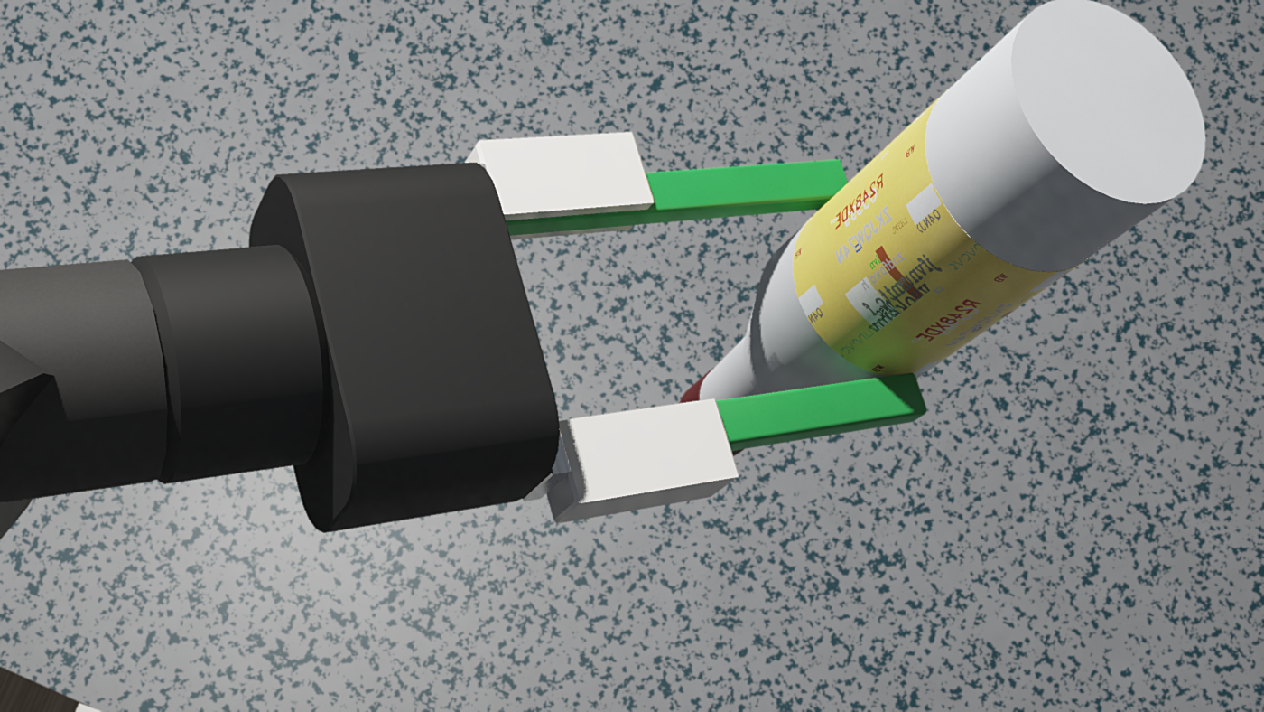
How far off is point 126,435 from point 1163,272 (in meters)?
1.721

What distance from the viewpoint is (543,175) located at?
1.617ft

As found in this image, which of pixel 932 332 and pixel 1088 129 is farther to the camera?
pixel 932 332

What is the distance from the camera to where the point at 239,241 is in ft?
6.164

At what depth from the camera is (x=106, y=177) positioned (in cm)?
188.7

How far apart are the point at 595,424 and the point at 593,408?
139.3 cm

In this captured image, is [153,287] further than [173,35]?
No

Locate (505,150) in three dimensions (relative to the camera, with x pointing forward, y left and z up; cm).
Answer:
(49.1, 3.6, 5.8)

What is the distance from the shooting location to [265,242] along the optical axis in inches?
18.28

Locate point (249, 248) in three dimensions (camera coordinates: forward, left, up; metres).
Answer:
(0.438, 0.097, 0.027)

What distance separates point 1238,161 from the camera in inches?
79.28

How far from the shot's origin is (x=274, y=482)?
180.7 centimetres

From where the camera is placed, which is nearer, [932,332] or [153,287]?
[153,287]

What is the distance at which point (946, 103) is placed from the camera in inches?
18.16

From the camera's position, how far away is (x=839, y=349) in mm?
519

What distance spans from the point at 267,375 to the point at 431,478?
4.8 cm

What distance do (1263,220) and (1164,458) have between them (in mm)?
320
